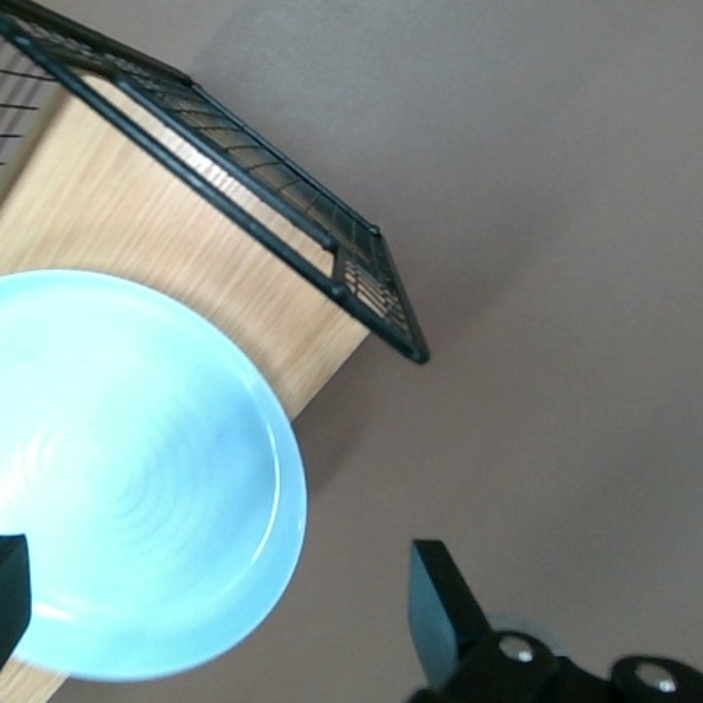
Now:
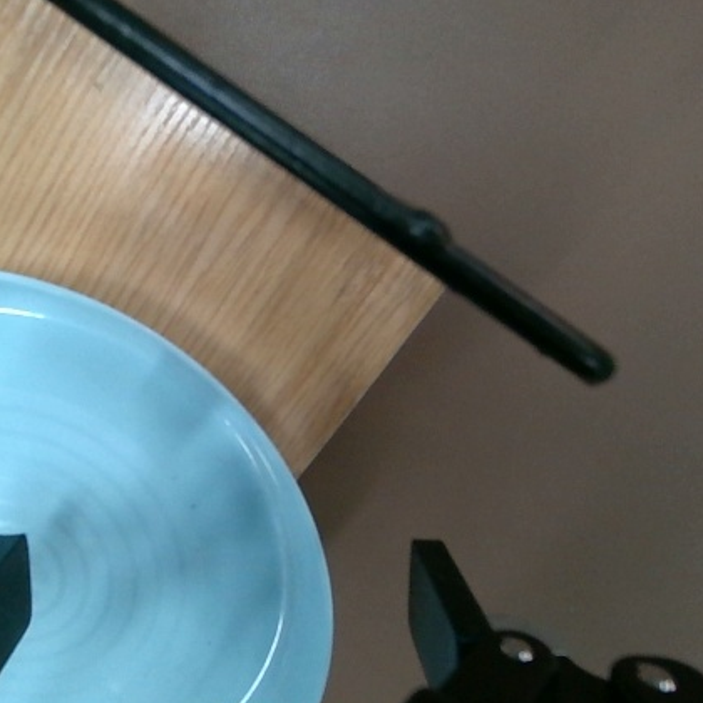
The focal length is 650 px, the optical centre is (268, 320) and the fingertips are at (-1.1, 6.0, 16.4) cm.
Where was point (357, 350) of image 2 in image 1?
[333, 342]
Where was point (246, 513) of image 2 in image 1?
[256, 444]
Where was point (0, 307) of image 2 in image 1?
[107, 296]
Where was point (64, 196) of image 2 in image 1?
[151, 228]
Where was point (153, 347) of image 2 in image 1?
[203, 328]
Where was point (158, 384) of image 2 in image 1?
[202, 353]
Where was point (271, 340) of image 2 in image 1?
[279, 330]
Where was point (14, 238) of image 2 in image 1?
[116, 253]
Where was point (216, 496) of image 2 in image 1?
[236, 431]
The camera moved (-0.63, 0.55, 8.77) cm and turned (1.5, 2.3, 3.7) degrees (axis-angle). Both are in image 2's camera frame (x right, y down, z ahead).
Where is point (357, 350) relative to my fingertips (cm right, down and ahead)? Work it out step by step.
Same point in image 1: (333, 342)
Lens distortion: small
Without the rotation = (333, 342) rotated by (-1.5, -2.3, -3.7) degrees = (309, 356)
Disparity in x = 309 - 357 = -48 px
Pixels from centre = 309 - 268 = 41 px
Depth = (focal length * move right - pixels from centre * move ahead) / disparity = (650 * (-0.63) - 41 * 8.77) / (-48) = (-409.5 - 359.57) / (-48) = -769.07 / (-48) = 16.0 cm
Right of the camera = (x - centre x) * depth / focal length = (357 - 268) * 16.0 / 650 = 2.2 cm
Down from the camera = (y - centre y) * depth / focal length = (350 - 320) * 16.0 / 650 = 0.7 cm
Offset = (right, down, depth) - fingertips = (2.2, 0.7, 16.0) - (-1.1, 6.0, 16.4) = (3.3, -5.3, -0.4) cm
Would closing now pinch that exact spot? no
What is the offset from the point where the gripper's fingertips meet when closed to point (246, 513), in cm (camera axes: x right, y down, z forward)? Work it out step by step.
Same point in image 1: (256, 444)
Lens distortion: small
Without the rotation = (256, 444) rotated by (-1.5, -2.3, -3.7) degrees = (238, 463)
Disparity in y = 463 - 513 = -50 px
Pixels from centre = 463 - 320 = 143 px
Depth = (focal length * move down - pixels from centre * move ahead) / disparity = (650 * 0.55 - 143 * 8.77) / (-50) = (357.5 - 1254.11) / (-50) = -896.61 / (-50) = 17.9 cm
Right of the camera = (x - centre x) * depth / focal length = (246 - 268) * 17.9 / 650 = -0.6 cm
Down from the camera = (y - centre y) * depth / focal length = (513 - 320) * 17.9 / 650 = 5.3 cm
Offset = (right, down, depth) - fingertips = (-0.6, 5.3, 17.9) - (-1.1, 6.0, 16.4) = (0.5, -0.7, 1.5) cm
Would closing now pinch that exact spot? maybe
